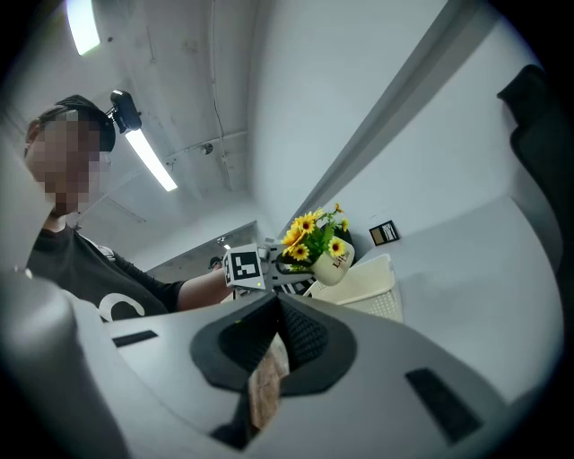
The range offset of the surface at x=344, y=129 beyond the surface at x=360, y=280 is seventeen centimetres.
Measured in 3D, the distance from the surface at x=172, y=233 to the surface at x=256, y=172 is two hundred twenty-eight centimetres.
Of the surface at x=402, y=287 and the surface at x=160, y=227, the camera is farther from the surface at x=160, y=227.
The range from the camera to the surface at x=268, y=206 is two hundred forty-four centimetres.
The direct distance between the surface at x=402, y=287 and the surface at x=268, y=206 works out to two hundred twenty-six centimetres.
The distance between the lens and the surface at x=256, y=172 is two hundred twenty-three centimetres.
